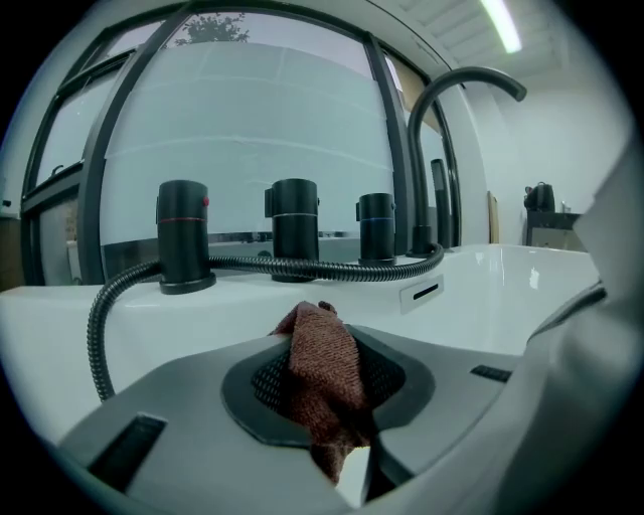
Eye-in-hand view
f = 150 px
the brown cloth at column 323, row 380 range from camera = 59 mm
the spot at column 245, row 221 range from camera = 542 mm
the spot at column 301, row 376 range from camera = 61 mm
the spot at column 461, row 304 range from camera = 214 mm
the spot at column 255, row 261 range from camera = 111 mm
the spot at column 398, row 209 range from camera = 867 mm
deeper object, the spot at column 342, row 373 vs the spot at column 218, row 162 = the spot at column 218, row 162
